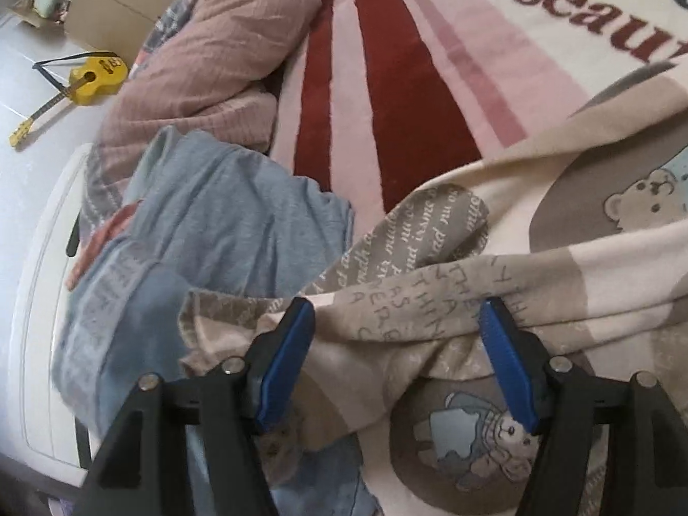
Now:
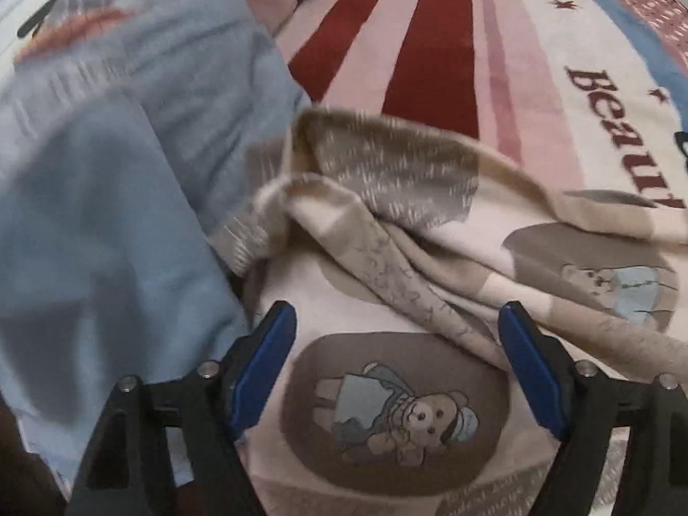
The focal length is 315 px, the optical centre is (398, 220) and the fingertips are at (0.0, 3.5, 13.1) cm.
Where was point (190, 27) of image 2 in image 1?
[184, 189]
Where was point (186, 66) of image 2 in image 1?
[198, 220]
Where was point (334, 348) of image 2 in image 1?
[418, 394]
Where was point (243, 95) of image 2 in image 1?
[258, 213]
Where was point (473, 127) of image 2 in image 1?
[456, 114]
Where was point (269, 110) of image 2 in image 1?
[286, 211]
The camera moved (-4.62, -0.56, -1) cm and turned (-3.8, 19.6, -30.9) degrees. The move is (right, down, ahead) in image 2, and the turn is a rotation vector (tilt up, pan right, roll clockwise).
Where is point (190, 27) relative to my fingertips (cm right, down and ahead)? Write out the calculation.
In image 1: (184, 189)
Lens distortion: too large to triangulate
Estimated depth ≈ 15.3 cm
Right of the camera ≈ -14.6 cm
Down from the camera ≈ -13.6 cm
From the fingertips = (right, down, depth) − fingertips = (-14.6, -13.6, 15.3) − (0.0, 3.5, 13.1) = (-14.6, -17.1, 2.2) cm
Between the fingers? no
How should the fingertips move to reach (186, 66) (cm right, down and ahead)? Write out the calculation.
In image 1: (198, 220)
Lens distortion: too large to triangulate
Estimated depth ≈ 15.5 cm
Right of the camera ≈ -14.1 cm
Down from the camera ≈ -10.3 cm
From the fingertips = (right, down, depth) − fingertips = (-14.1, -10.3, 15.5) − (0.0, 3.5, 13.1) = (-14.1, -13.8, 2.4) cm
Between the fingers? no
